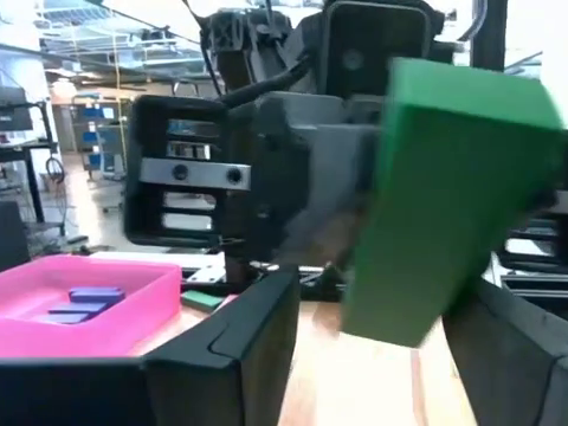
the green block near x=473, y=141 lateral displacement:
Right by 1.2 cm.
